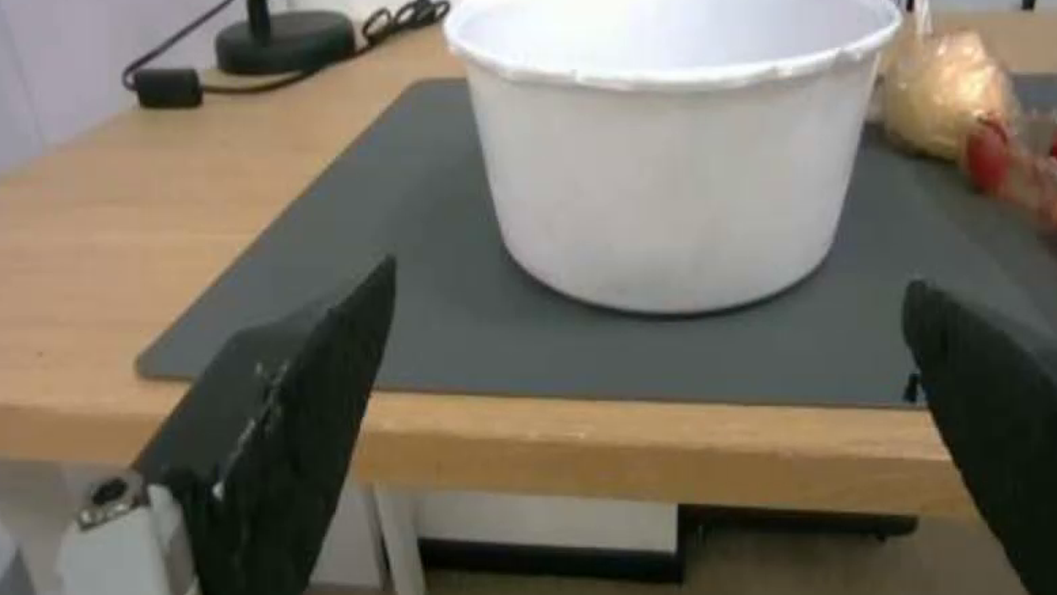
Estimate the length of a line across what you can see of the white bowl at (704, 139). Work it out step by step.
Real span ≈ 18.0 cm
Edge pixels: (480, 139), (857, 139)
Apparent span = 857 - 480 = 377 px
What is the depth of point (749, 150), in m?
0.284
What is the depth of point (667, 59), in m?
0.453
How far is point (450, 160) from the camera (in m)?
0.487
